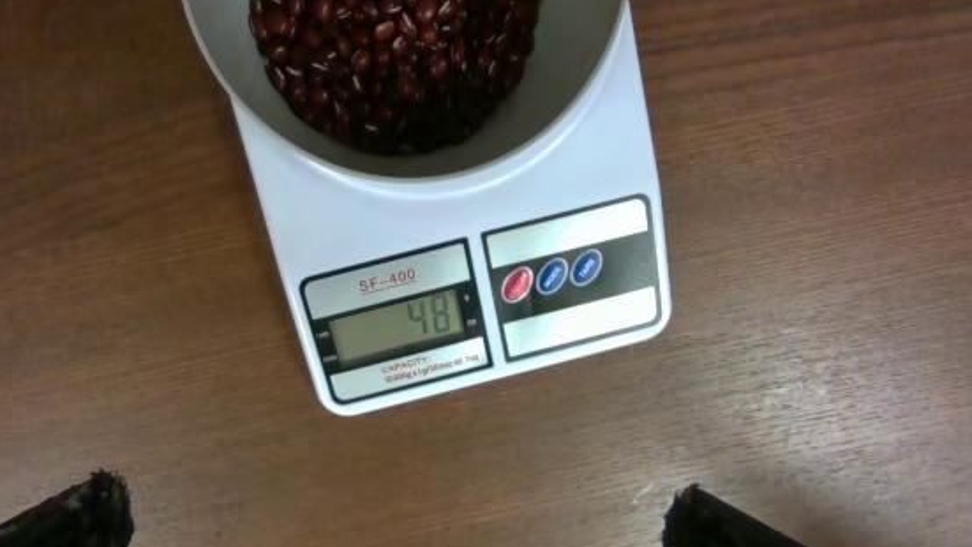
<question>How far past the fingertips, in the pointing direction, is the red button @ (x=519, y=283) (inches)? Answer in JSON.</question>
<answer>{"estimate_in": 5.6}</answer>
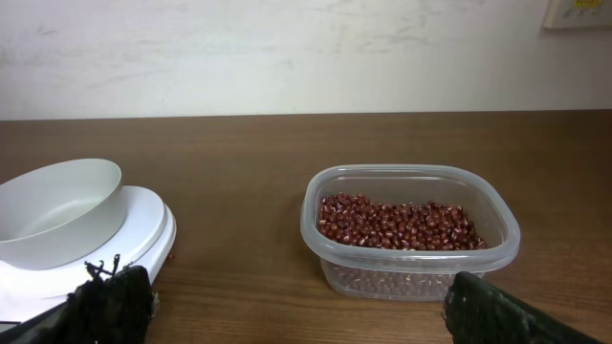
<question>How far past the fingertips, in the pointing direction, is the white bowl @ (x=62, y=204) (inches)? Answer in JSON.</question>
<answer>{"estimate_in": 8.1}</answer>
